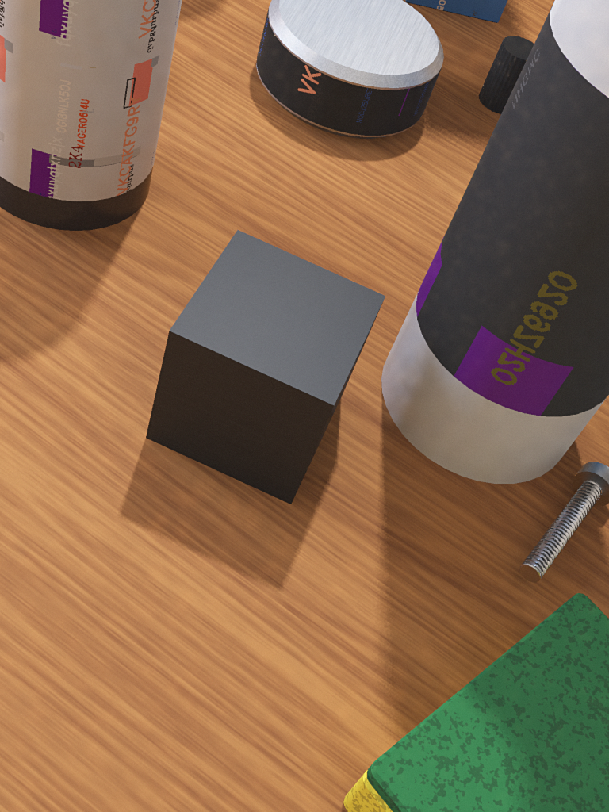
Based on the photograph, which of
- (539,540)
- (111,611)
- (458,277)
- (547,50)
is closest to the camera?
(547,50)

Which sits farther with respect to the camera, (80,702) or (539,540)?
(539,540)

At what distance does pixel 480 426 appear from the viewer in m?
0.349

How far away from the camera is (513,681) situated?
289 mm

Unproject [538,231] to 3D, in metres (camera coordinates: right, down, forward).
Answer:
(0.066, -0.050, 0.292)

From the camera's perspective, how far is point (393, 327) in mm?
408

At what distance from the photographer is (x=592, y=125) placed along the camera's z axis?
266 millimetres

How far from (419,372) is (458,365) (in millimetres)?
21

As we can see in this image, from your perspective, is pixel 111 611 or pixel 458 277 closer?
pixel 111 611

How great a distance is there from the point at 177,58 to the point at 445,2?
0.175 m

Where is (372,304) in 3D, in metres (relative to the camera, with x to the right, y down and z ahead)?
(0.022, -0.033, 0.334)

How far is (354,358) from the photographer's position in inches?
12.46

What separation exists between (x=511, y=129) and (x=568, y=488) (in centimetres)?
14.3

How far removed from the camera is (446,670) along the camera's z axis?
318mm

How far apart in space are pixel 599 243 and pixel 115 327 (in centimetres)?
17.4

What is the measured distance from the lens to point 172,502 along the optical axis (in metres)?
0.332

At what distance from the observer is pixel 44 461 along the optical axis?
0.329 m
